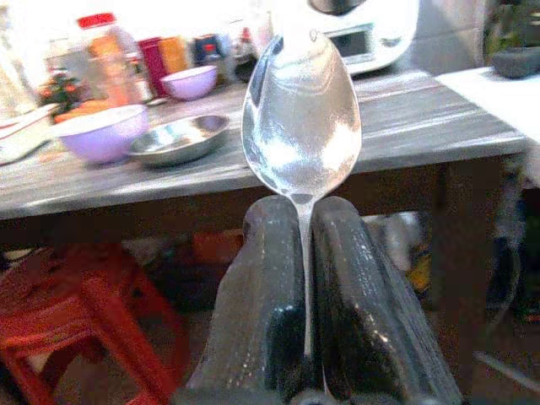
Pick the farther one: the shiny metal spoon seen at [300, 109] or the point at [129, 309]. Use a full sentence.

Between the shiny metal spoon seen at [300, 109] and the point at [129, 309], the greater distance from the camera belongs to the point at [129, 309].

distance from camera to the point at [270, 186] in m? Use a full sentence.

From where the picture was taken, the point at [270, 186] is about 0.115 metres away.

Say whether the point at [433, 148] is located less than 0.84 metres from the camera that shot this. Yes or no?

yes

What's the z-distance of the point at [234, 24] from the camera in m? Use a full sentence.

The depth at the point at [234, 24] is 0.911 metres.

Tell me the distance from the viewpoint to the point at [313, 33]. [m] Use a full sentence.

Relative to the camera, the point at [313, 33] sits at a depth of 0.120 metres.

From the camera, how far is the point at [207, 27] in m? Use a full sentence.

Along the camera's viewing axis, the point at [207, 27] is 0.943 metres out.

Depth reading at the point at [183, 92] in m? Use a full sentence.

From where the picture was taken, the point at [183, 92] is about 0.846 metres away.

